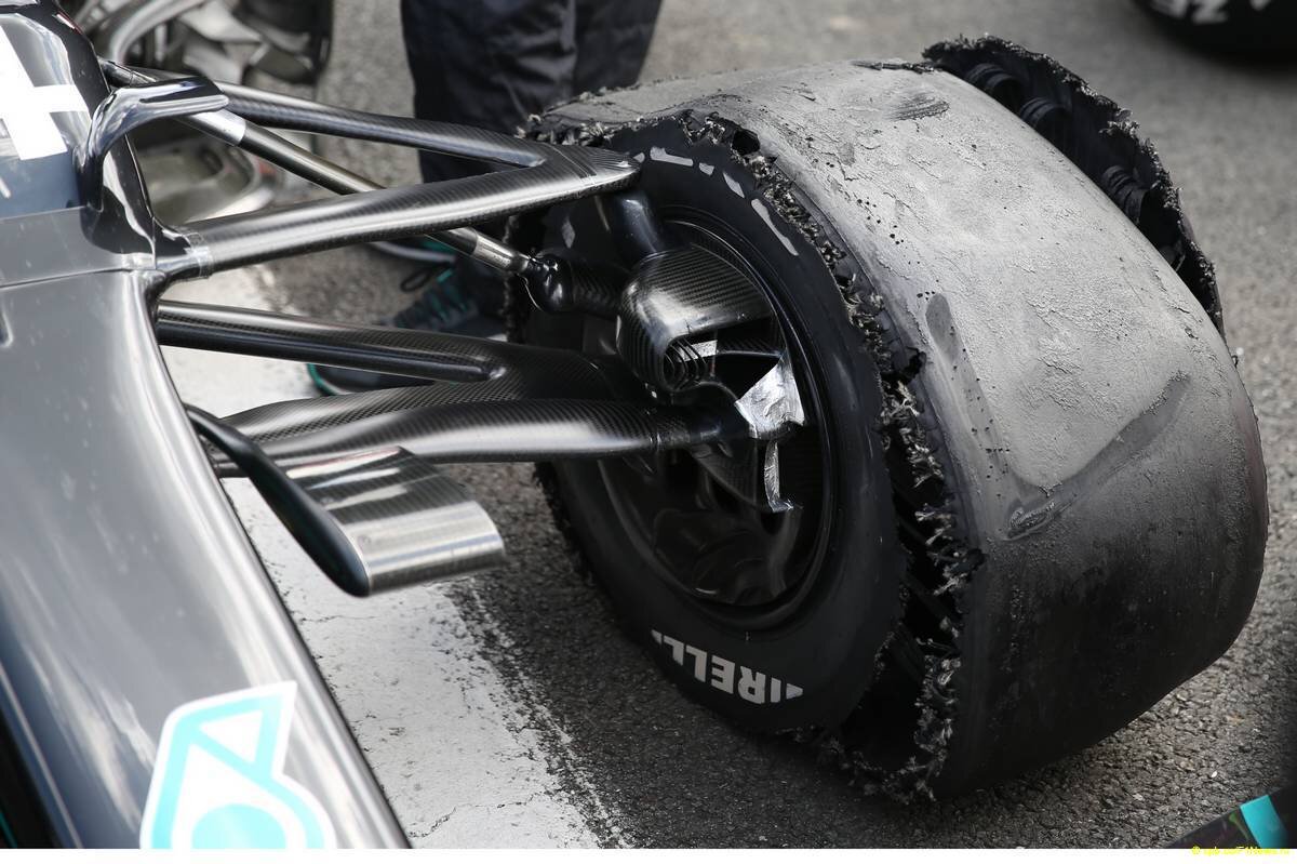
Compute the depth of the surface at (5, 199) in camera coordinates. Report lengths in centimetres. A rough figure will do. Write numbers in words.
One hundred fifty-nine centimetres.

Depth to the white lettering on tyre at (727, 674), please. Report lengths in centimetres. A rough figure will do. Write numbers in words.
One hundred ninety-four centimetres.

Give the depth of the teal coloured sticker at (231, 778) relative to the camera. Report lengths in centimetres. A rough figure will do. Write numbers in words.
One hundred forty centimetres.

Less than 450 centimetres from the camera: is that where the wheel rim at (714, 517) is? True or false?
True.

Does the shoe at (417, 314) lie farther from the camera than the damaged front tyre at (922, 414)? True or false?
True.

